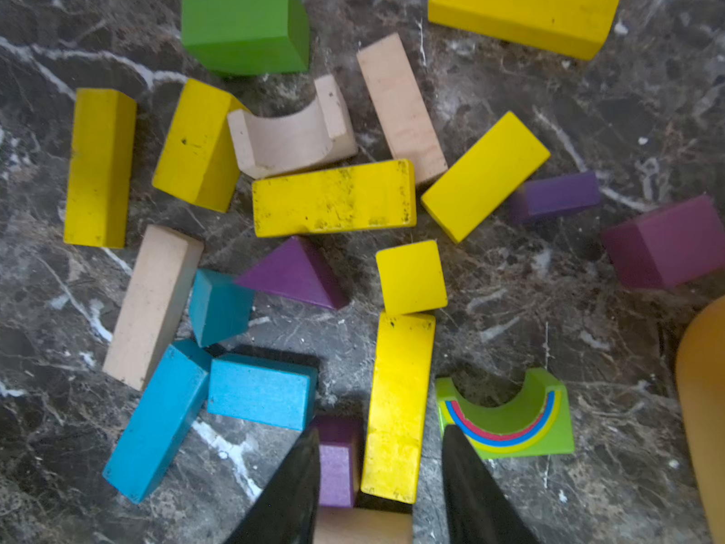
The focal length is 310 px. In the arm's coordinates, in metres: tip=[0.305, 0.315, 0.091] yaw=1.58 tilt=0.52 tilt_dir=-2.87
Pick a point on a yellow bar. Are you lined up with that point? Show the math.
Yellow bar: pixel (398, 404)
Where the gripper would land: (399, 377)
Offset right in the image ≈ 0.000 m
Offset up in the image ≈ -0.013 m
Image right, in the arm's axes = (cos(yaw), sin(yaw)) = (cos(1.58), sin(1.58)) = (-0.009, 1.000)
Image up, in the arm's axes = (-sin(yaw), cos(yaw)) = (-1.000, -0.009)
Move = offset right × image right + offset up × image up = 0.000 × (-0.009, 1.000) + (-0.013) × (-1.000, -0.009) = (0.013, 0.000) m
New position = tip + move = (0.305, 0.315) + (0.013, 0.000) = (0.318, 0.315) m
Distance to move = √(0.013² + 0.000²) = 0.013 m
Lined up (within 0.02 m)? 0.013 < 0.02, so yes
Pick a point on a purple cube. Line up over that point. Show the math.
Purple cube: pixel (339, 459)
Where the gripper would land: (399, 377)
Offset right in the image ≈ -0.028 m
Offset up in the image ≈ -0.035 m
Image right, in the arm's axes = (cos(yaw), sin(yaw)) = (cos(1.58), sin(1.58)) = (-0.009, 1.000)
Image up, in the arm's axes = (-sin(yaw), cos(yaw)) = (-1.000, -0.009)
Move = offset right × image right + offset up × image up = -0.028 × (-0.009, 1.000) + (-0.035) × (-1.000, -0.009) = (0.035, -0.028) m
New position = tip + move = (0.305, 0.315) + (0.035, -0.028) = (0.340, 0.287) m
Distance to move = √(0.035² + (-0.028)²) = 0.045 m
Lined up to begin with (within 0.02 m)? 0.045 ≥ 0.02, so no
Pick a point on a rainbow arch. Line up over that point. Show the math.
Rainbow arch: pixel (508, 423)
Where the gripper would land: (399, 377)
Offset right in the image ≈ 0.054 m
Offset up in the image ≈ -0.016 m
Image right, in the arm's axes = (cos(yaw), sin(yaw)) = (cos(1.58), sin(1.58)) = (-0.009, 1.000)
Image up, in the arm's axes = (-sin(yaw), cos(yaw)) = (-1.000, -0.009)
Move = offset right × image right + offset up × image up = 0.054 × (-0.009, 1.000) + (-0.016) × (-1.000, -0.009) = (0.016, 0.054) m
New position = tip + move = (0.305, 0.315) + (0.016, 0.054) = (0.321, 0.369) m
Distance to move = √(0.016² + 0.054²) = 0.056 m
Lined up to begin with (within 0.02 m)? 0.056 ≥ 0.02, so no
